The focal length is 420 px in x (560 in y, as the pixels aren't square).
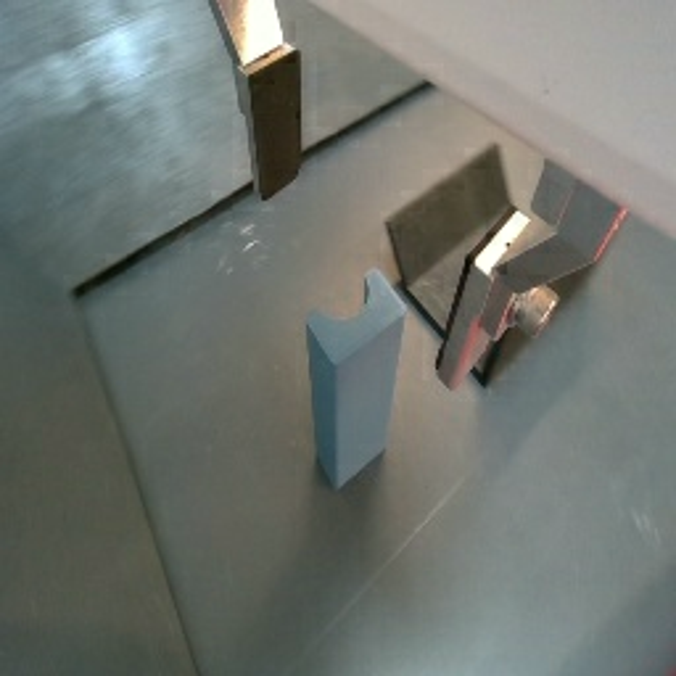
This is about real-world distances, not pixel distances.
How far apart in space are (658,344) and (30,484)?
389 millimetres

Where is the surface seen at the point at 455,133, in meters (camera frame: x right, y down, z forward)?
(0.122, -0.152, 0.403)

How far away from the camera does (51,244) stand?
0.299m

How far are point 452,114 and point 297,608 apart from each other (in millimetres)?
371

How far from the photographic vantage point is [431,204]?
1.012 ft

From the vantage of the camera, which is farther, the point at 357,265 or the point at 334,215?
the point at 334,215

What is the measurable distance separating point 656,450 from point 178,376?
1.009 feet

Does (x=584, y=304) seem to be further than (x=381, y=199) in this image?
No

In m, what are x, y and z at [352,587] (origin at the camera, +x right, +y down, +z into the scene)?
(0.012, 0.099, 0.220)

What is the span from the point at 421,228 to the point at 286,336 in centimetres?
11.6

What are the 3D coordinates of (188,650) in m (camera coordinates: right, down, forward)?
(-0.069, 0.114, 0.200)

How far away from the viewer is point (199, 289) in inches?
12.47

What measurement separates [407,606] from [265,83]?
0.196 metres

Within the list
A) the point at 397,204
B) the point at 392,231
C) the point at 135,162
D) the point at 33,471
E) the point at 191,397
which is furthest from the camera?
the point at 397,204

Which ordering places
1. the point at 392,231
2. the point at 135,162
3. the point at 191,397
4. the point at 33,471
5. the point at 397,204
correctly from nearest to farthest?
1. the point at 33,471
2. the point at 191,397
3. the point at 392,231
4. the point at 135,162
5. the point at 397,204

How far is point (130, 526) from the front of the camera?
8.65 inches

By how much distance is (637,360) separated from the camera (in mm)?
282

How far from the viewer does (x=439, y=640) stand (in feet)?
0.682

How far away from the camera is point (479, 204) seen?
0.329 metres

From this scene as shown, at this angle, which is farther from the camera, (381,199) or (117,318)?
(381,199)

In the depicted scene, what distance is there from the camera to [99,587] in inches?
7.46

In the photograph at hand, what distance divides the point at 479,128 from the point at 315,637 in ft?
1.213

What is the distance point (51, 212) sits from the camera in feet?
0.978
